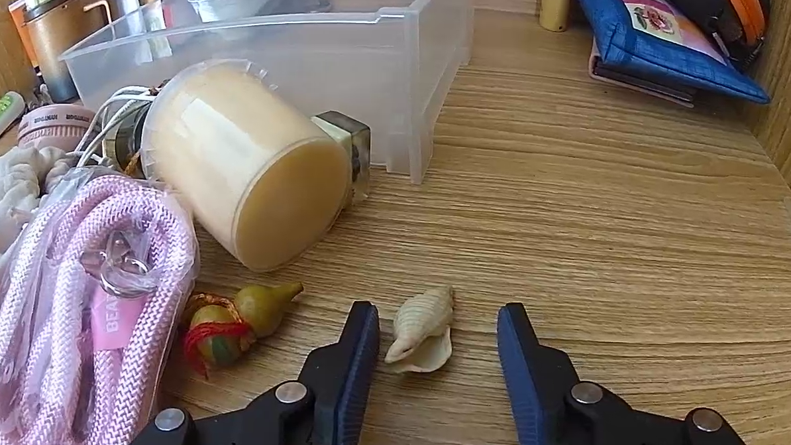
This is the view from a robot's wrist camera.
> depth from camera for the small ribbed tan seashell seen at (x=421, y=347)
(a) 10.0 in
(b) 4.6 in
(b)
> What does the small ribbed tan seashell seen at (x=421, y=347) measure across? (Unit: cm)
1.8 cm
